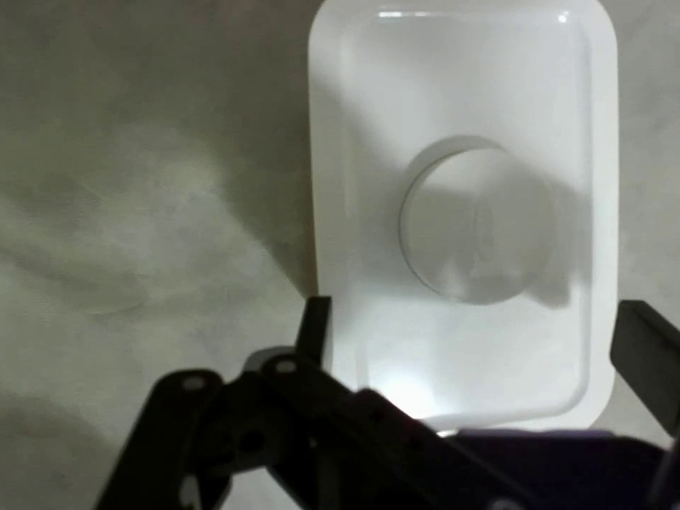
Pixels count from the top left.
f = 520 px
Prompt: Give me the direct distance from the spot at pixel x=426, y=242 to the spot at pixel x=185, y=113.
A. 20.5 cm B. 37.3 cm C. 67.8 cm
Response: A

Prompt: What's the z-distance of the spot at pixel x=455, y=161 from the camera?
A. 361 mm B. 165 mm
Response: B

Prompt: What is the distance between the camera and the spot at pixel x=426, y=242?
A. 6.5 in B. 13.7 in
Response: A

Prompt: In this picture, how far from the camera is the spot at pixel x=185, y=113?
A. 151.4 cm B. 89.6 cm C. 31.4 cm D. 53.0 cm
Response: C

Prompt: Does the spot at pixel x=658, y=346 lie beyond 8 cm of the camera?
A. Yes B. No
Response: A

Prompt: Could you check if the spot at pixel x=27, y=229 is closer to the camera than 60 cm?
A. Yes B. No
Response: A

